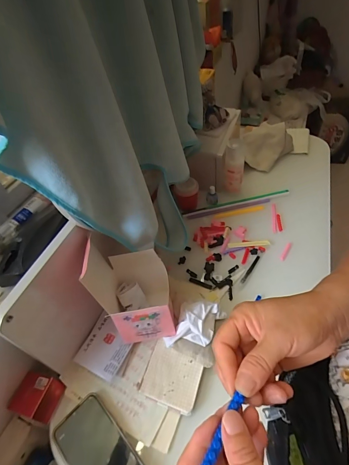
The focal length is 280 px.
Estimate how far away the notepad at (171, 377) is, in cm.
44.7
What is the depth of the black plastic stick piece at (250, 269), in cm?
57.2
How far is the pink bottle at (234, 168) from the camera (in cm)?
69.4
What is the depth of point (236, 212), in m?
0.695
